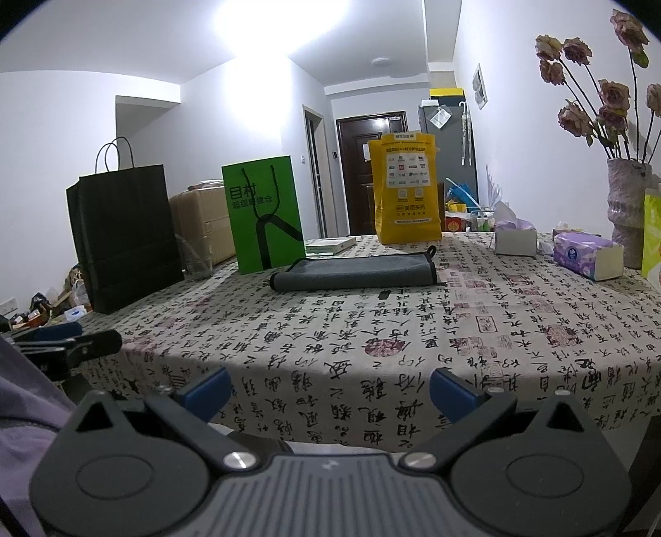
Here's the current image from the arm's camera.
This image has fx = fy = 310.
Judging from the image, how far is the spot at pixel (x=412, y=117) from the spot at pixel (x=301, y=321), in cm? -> 499.0
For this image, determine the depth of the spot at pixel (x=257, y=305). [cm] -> 50.3
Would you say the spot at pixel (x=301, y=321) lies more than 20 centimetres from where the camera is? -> Yes.
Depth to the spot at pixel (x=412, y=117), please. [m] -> 4.235
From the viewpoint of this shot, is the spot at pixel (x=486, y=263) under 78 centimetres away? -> Yes.
